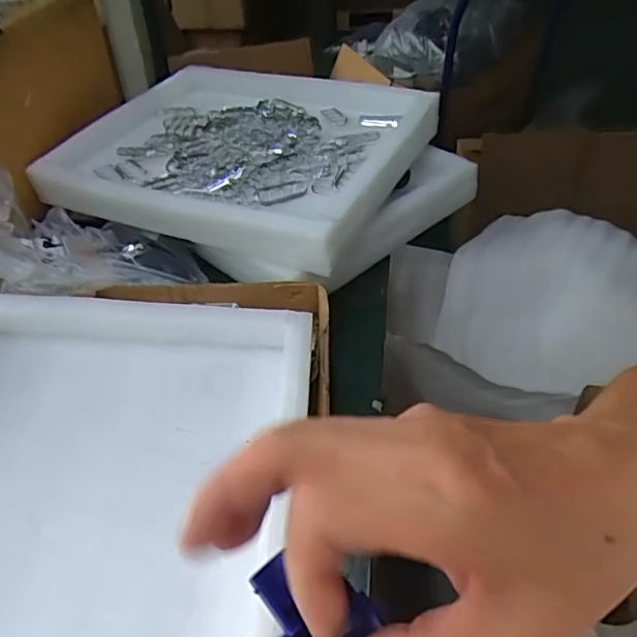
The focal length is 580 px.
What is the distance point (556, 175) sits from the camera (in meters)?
1.50

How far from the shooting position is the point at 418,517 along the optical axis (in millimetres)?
175

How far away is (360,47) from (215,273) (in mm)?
1812

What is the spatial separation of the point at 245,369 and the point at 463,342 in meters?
0.72

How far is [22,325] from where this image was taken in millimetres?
449

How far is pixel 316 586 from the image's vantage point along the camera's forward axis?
18.5 centimetres

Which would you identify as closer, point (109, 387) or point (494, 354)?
point (109, 387)

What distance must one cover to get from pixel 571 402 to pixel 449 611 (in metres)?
0.67

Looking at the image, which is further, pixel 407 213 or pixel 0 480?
pixel 407 213

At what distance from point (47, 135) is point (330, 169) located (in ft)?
1.02

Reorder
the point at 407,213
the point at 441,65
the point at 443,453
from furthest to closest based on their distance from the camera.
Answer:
the point at 441,65, the point at 407,213, the point at 443,453

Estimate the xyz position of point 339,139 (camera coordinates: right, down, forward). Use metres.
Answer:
(0.023, -0.192, 0.626)

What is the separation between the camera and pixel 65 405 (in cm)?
40.9

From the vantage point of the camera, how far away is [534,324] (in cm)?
104.3

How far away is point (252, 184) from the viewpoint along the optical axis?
1.871 ft

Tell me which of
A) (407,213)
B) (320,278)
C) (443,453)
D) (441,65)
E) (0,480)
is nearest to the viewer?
(443,453)

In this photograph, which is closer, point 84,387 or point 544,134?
point 84,387

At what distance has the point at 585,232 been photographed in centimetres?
109.9

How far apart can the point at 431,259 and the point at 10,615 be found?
0.98 meters

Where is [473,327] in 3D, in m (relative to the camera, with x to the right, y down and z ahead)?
(0.282, 0.016, 1.064)

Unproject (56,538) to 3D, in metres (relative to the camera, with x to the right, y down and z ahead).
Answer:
(-0.151, 0.127, 0.337)

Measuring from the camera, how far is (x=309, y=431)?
0.702 ft

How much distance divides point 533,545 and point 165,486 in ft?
0.82
